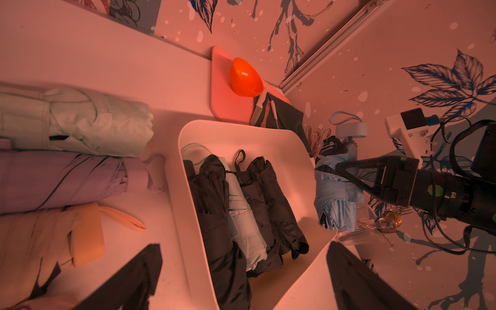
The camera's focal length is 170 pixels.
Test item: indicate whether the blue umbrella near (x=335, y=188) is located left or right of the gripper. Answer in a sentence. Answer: Relative to my fingers, the blue umbrella near (x=335, y=188) is on my right.
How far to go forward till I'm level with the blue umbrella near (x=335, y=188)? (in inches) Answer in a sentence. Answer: Measured along the approach axis, the fingertips are short of the blue umbrella near (x=335, y=188) by 7.4 inches.
